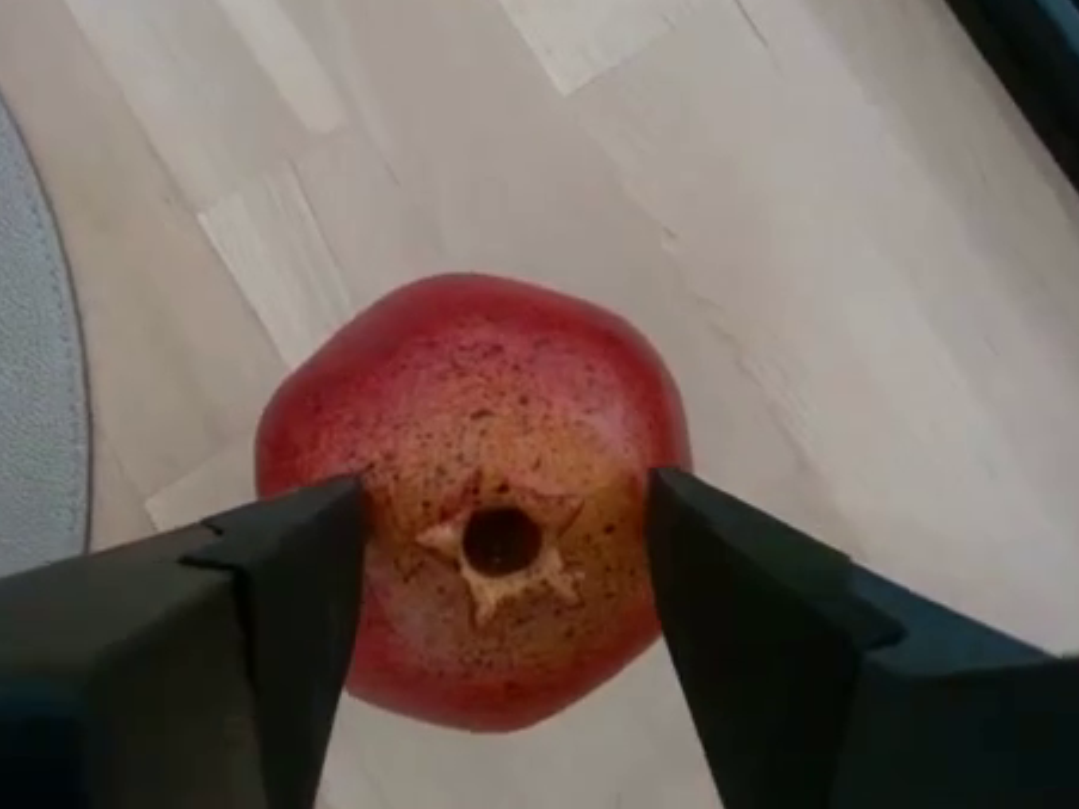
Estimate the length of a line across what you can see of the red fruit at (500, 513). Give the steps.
Physical size ≈ 6.7 cm
Edge pixels: (398, 288), (584, 699)
Apparent size = sqrt((584 - 398)^2 + (699 - 288)^2) = 451 px
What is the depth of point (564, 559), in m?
0.101
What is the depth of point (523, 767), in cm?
17.6
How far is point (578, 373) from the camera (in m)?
0.109
